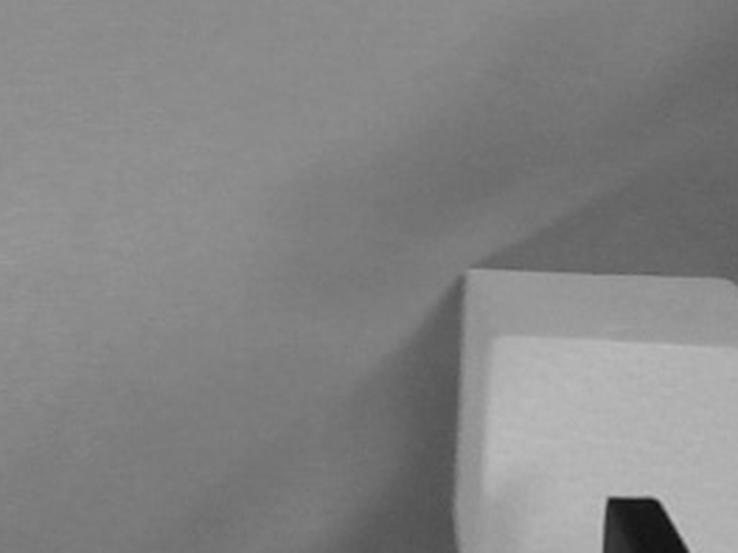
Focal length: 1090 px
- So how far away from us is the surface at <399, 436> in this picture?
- 10.3 inches.
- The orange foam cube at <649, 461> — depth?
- 7.7 inches.
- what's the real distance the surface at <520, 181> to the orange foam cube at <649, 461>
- 3.0 inches.
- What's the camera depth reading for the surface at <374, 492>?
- 10.4 inches.
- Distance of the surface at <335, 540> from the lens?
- 10.5 inches.
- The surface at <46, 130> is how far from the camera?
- 9.8 inches.
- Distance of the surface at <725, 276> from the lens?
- 9.9 inches.
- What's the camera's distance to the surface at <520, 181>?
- 9.7 inches.
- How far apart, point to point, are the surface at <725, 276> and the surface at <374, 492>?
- 3.8 inches.
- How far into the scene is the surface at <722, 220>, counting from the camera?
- 9.8 inches.
